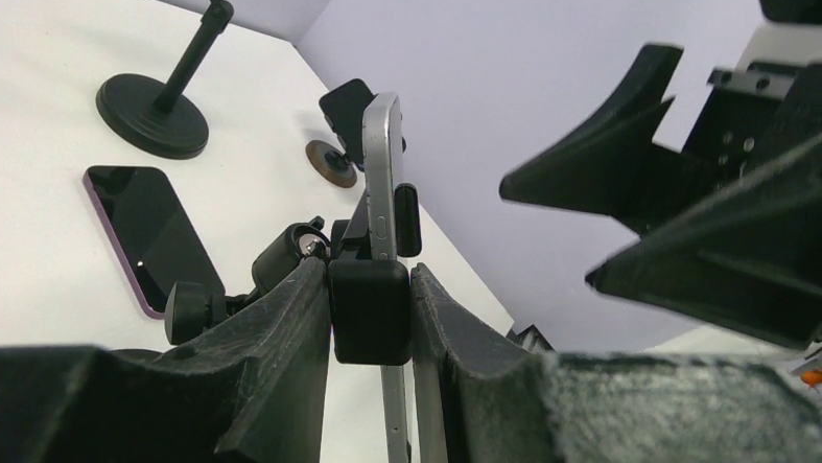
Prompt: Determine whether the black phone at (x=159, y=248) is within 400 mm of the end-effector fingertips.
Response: yes

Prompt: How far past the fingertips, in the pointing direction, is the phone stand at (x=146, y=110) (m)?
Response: 0.289 m from the fingertips.

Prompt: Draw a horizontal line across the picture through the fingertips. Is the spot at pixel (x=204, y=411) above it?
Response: No.

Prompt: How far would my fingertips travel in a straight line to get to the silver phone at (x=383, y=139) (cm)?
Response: My estimate: 4.5 cm.

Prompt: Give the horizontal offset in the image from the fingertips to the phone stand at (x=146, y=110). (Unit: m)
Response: Estimate: 0.242 m left.

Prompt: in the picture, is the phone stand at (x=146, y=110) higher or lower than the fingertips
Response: The phone stand at (x=146, y=110) is higher in the picture.

